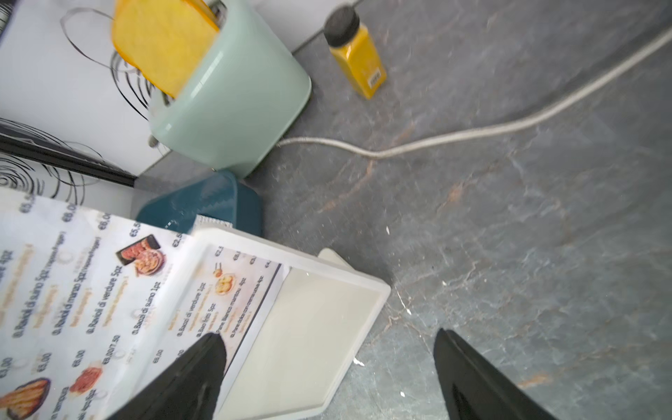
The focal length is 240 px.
Is the left half of the image free of the part of the teal bin at (218, 197)?
no
If a curtain were drawn across the photo starting from the left edge, would the teal bin at (218, 197) be hidden before the centre is?
yes
